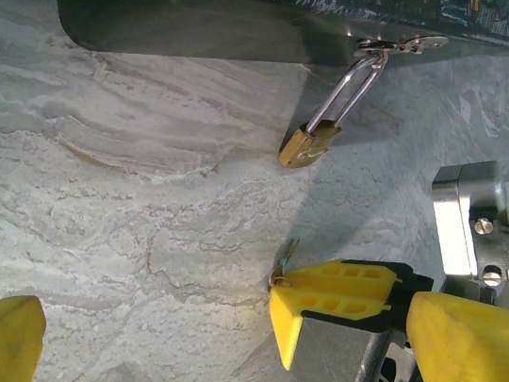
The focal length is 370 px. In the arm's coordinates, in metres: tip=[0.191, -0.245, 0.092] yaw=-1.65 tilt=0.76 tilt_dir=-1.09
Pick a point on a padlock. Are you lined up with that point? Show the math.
Padlock: pixel (308, 145)
Spot straight below the gripper: (106, 249)
Offset right in the picture ≈ 0.101 m
Offset up in the picture ≈ 0.043 m
Picture right, in the arm's axes = (cos(yaw), sin(yaw)) = (cos(-1.65), sin(-1.65)) = (-0.079, -0.997)
Picture up, in the arm's axes = (-sin(yaw), cos(yaw)) = (0.997, -0.079)
Move = offset right × picture right + offset up × picture up = 0.101 × (-0.079, -0.997) + 0.043 × (0.997, -0.079) = (0.035, -0.104) m
Goal = tip + move = (0.191, -0.245) + (0.035, -0.104) = (0.226, -0.349) m
Length of the move = √(0.035² + (-0.104)²) = 0.110 m
Lined up (within 0.02 m)? 0.110 ≥ 0.02, so no
